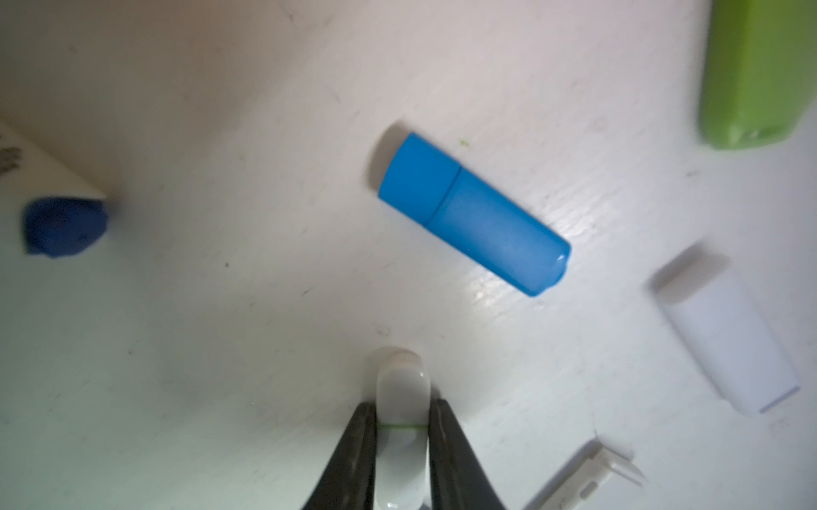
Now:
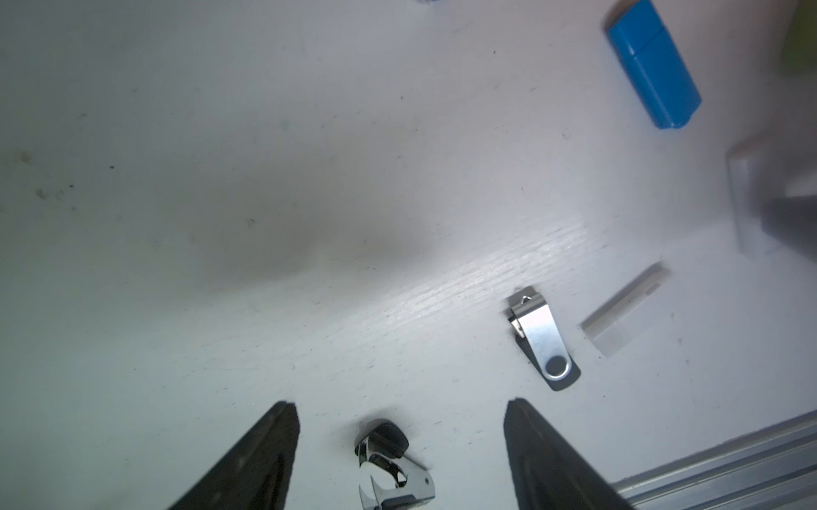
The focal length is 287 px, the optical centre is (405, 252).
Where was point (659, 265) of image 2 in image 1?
[597, 444]
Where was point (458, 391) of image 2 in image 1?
out of view
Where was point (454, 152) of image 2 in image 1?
[231, 390]
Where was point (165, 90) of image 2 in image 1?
out of view
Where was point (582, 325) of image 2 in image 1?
out of view
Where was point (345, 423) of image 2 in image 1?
out of view
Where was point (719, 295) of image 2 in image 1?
[711, 454]
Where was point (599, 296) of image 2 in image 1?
[519, 492]
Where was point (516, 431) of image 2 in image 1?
on the gripper
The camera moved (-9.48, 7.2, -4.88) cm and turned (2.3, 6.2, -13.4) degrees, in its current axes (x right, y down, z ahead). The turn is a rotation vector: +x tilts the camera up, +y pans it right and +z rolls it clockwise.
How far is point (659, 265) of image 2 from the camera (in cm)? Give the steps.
Same point in image 1: (597, 444)
Lens distortion: small, but non-square pixels can throw off triangulation
Depth ≈ 15.1 cm
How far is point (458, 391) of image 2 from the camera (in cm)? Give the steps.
Same point in image 1: out of view, so can't triangulate
Depth ≈ 16.8 cm
